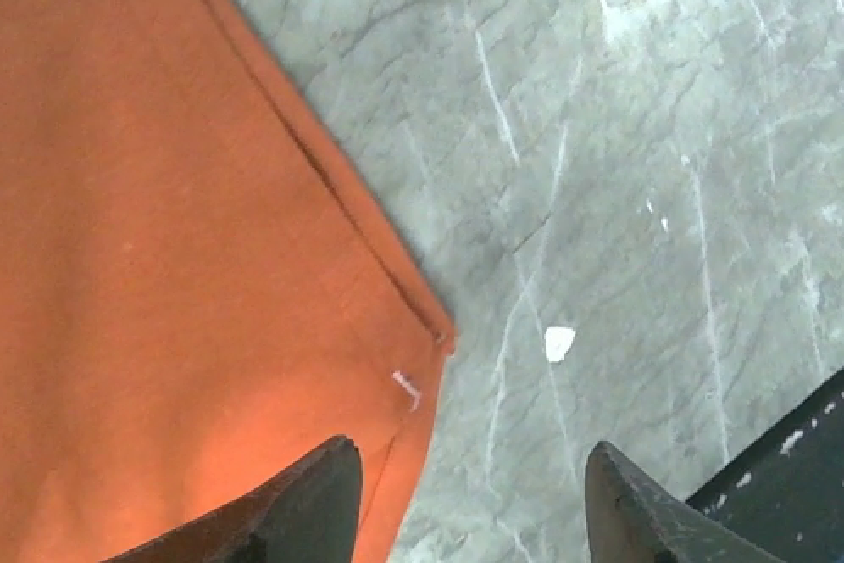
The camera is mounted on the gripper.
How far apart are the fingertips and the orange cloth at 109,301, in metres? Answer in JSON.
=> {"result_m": 0.086}
